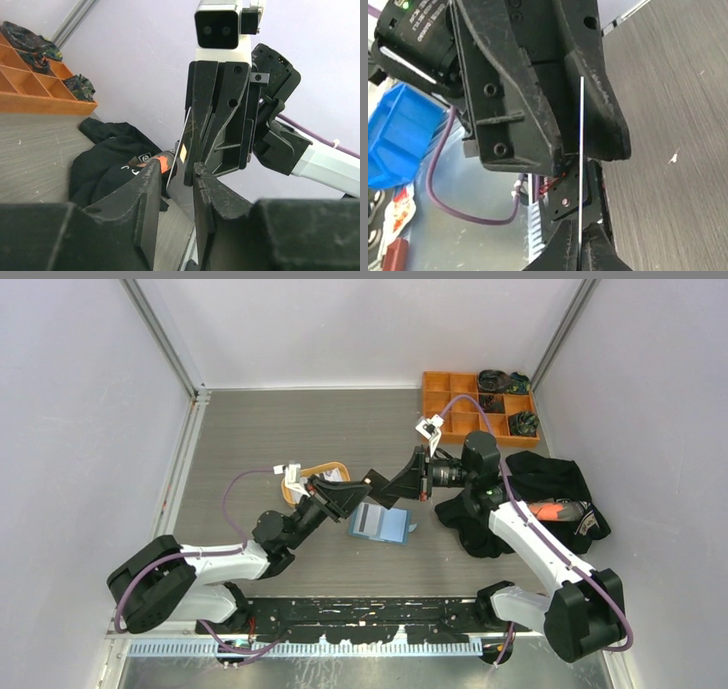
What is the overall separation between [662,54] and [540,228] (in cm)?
30.0

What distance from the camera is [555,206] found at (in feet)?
1.884

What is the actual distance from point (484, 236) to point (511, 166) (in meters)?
0.507

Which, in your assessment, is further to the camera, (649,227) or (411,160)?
(411,160)

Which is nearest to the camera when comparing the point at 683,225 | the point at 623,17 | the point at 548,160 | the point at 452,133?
the point at 548,160

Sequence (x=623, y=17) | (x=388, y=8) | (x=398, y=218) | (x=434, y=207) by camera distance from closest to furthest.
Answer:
(x=388, y=8) < (x=623, y=17) < (x=434, y=207) < (x=398, y=218)

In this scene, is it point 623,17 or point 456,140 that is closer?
point 623,17

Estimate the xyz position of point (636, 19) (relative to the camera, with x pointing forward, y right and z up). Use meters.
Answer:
(0.696, 0.146, 0.188)

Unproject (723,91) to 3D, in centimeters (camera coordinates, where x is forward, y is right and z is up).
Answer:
(48.1, 20.5, 5.1)

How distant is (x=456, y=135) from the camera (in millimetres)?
972

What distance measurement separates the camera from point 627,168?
52.9 centimetres

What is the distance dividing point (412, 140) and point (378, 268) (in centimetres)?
31.2

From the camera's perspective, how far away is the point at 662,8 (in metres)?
0.658

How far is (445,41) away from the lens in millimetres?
289

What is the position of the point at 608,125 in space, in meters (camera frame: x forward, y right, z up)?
(0.168, 0.024, 0.004)

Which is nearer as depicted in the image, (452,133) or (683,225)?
(683,225)

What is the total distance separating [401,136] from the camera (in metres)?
1.014

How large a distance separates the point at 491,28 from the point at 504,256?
0.472 meters

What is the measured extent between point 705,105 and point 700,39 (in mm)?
116

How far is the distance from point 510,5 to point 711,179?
301 millimetres

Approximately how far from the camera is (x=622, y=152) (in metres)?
0.161

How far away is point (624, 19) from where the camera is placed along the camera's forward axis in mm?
743

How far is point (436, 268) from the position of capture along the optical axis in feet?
2.385
